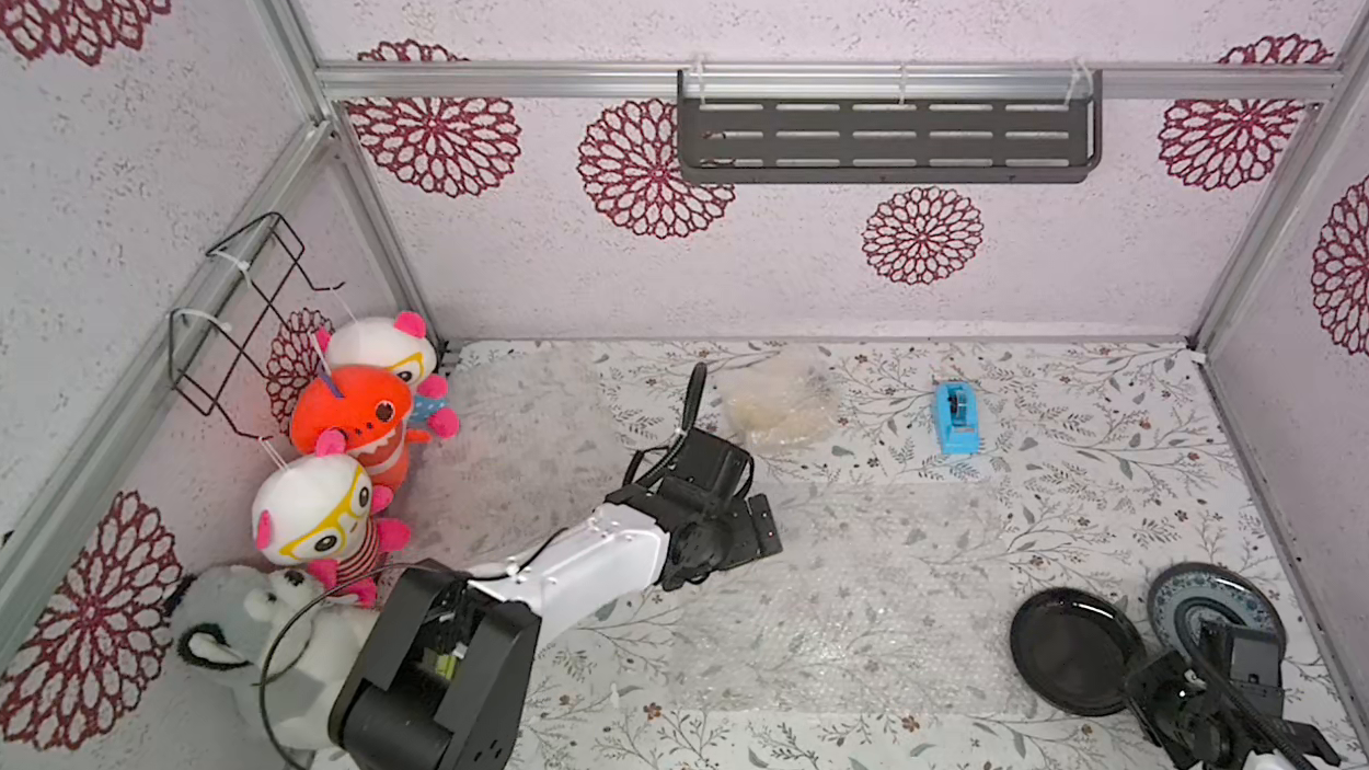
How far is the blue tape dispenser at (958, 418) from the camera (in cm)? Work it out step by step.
Edge pixels: (958, 378), (958, 458)
Actual size: about 11.0 cm
Apparent size = 458 - 378 = 80 px
Focal length: about 810 px
Depth = focal length * actual size / apparent size = 810 * 11.0 / 80 = 111.4 cm
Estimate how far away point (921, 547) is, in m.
1.015
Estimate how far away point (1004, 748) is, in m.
0.863
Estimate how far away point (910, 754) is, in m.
0.857
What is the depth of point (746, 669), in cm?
91.3
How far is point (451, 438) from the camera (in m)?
1.114
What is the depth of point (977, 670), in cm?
91.3
